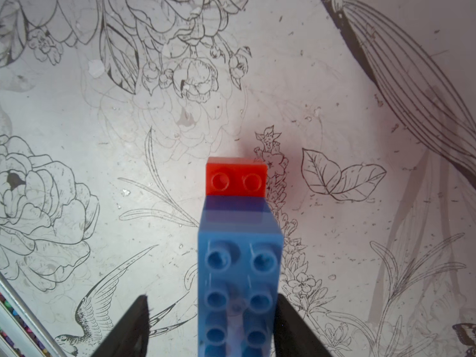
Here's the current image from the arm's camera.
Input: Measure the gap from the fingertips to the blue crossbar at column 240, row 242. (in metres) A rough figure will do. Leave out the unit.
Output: 0.04
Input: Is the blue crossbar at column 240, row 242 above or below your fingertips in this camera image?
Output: above
